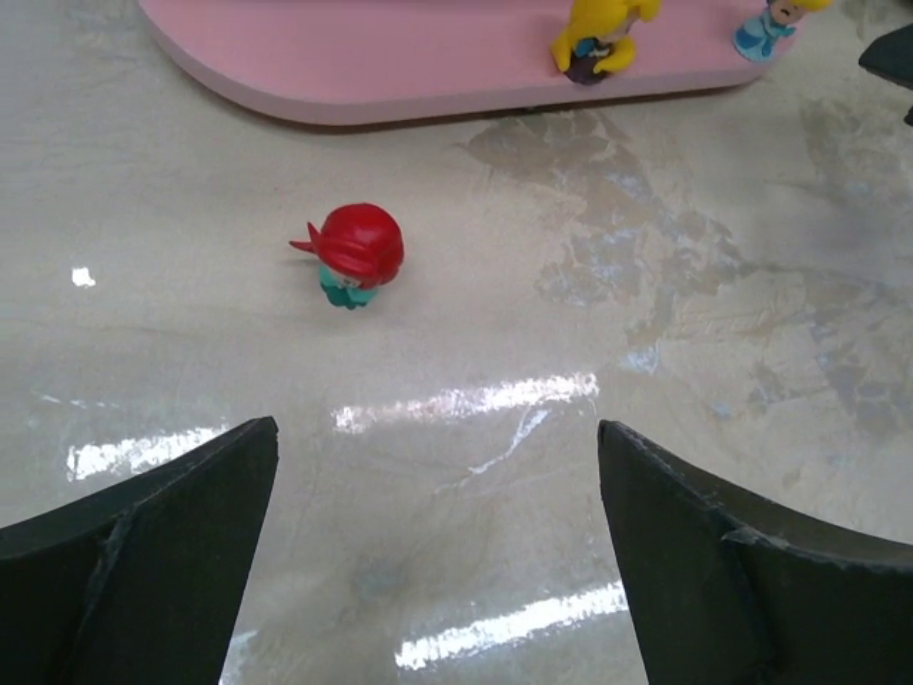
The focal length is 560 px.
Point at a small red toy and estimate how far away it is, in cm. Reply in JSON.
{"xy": [357, 246], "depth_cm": 20.6}
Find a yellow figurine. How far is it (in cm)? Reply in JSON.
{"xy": [594, 49], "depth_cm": 26.6}
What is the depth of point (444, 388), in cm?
24.9
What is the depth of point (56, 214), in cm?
23.3
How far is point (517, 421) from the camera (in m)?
0.25
